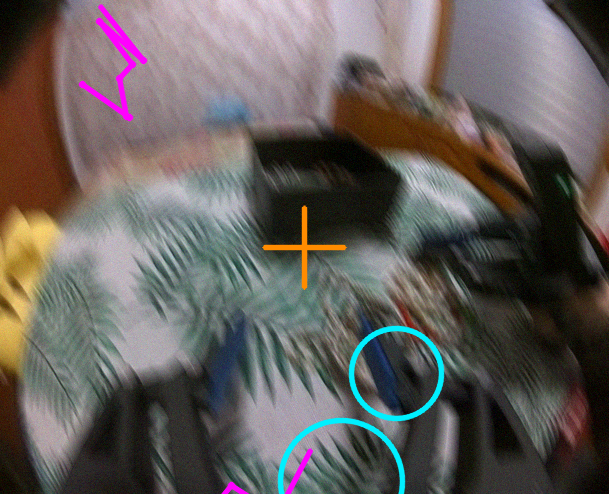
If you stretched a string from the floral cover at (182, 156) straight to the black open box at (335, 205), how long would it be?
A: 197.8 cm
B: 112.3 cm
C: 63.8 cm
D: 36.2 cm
B: 112.3 cm
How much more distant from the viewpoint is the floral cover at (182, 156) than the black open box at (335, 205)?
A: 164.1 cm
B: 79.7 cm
B: 79.7 cm
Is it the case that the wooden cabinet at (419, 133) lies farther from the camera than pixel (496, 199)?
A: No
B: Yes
B: Yes
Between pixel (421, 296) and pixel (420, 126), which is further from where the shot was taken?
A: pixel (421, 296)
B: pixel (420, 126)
B: pixel (420, 126)
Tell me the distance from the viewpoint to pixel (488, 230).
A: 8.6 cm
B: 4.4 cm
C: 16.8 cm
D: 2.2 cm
C: 16.8 cm
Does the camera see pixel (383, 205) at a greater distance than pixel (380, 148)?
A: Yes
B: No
B: No
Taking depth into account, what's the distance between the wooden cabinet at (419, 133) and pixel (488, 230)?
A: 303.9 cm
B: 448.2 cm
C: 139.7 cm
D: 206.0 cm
C: 139.7 cm
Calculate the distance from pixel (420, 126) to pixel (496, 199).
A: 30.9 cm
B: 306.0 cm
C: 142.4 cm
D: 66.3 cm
D: 66.3 cm
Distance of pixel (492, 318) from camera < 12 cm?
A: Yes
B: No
B: No
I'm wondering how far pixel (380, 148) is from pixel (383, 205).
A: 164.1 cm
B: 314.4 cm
A: 164.1 cm
